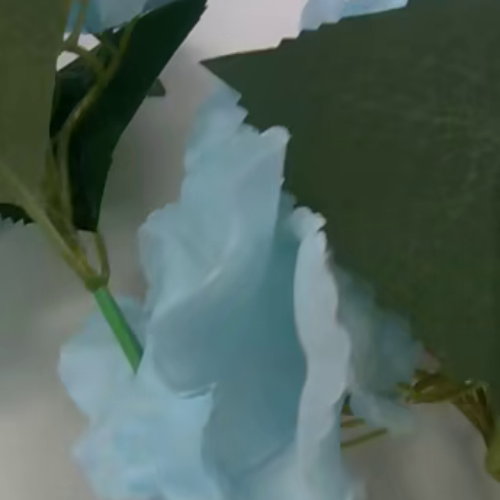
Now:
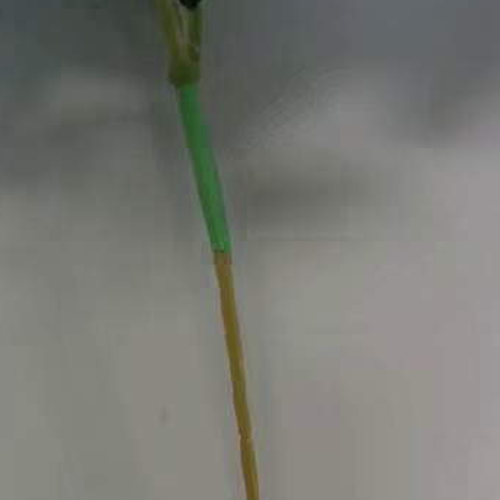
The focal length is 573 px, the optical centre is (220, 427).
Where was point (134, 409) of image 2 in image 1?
out of view
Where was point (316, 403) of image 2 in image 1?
out of view
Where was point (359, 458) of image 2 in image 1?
out of view
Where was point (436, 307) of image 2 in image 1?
out of view
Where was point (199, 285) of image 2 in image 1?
out of view
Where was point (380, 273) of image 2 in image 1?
out of view
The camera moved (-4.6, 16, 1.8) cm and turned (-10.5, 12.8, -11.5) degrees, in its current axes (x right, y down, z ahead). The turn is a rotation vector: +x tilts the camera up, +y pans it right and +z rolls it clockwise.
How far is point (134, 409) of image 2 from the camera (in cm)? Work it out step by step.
In image 1: out of view, so can't triangulate
Depth by eye ≈ 13.1 cm
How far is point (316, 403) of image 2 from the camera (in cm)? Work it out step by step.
In image 1: out of view, so can't triangulate
Depth by eye ≈ 14.1 cm
